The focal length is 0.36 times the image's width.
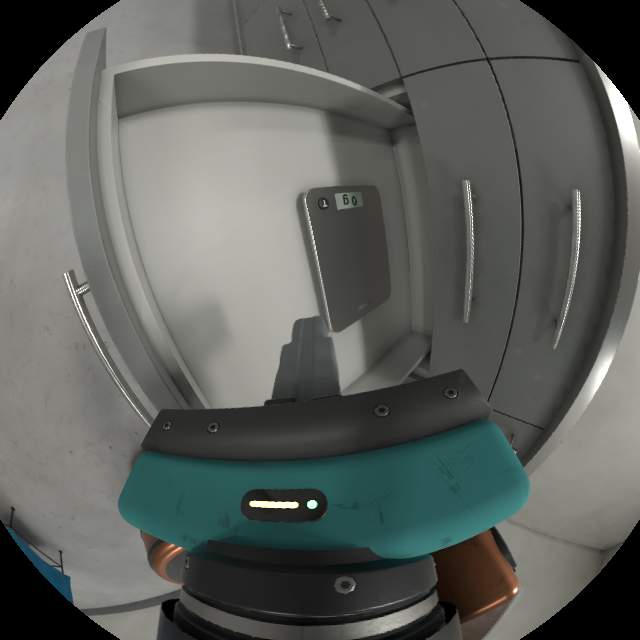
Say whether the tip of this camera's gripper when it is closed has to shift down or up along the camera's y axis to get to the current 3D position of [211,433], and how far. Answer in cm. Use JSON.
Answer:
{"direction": "down", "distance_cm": 2.7}

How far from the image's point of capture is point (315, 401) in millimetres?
64

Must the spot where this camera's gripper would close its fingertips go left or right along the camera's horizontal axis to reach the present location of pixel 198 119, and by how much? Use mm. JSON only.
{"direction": "left", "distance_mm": 130}

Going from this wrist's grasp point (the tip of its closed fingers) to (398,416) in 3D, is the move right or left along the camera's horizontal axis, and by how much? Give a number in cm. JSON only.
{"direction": "right", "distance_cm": 2.6}

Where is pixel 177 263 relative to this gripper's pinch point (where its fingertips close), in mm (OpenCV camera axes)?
(-142, -65, 47)

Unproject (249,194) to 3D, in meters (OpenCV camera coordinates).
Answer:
(-0.083, -0.147, 0.229)

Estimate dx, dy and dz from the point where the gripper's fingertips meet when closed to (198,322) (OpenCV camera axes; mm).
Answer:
(-130, -4, 77)

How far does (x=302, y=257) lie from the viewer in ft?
0.988

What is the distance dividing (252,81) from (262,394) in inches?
15.89

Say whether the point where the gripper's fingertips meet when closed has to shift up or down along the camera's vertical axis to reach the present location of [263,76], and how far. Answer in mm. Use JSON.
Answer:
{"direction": "up", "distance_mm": 266}

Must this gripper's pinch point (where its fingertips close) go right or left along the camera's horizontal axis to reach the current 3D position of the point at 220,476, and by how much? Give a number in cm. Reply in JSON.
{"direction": "left", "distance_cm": 1.9}

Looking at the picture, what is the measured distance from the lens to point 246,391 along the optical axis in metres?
0.290

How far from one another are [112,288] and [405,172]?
515mm

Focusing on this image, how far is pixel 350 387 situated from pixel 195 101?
0.520m

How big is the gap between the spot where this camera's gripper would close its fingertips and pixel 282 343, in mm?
169

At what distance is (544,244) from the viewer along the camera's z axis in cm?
18.0

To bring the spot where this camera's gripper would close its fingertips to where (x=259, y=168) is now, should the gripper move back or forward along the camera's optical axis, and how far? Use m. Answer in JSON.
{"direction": "forward", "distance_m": 0.074}

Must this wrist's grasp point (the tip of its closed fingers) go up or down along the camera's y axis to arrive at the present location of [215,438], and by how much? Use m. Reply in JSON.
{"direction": "down", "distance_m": 0.028}

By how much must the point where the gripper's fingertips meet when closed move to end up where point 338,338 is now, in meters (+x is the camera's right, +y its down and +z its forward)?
(0.037, 0.025, 0.235)

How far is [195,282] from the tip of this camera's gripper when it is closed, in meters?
0.151
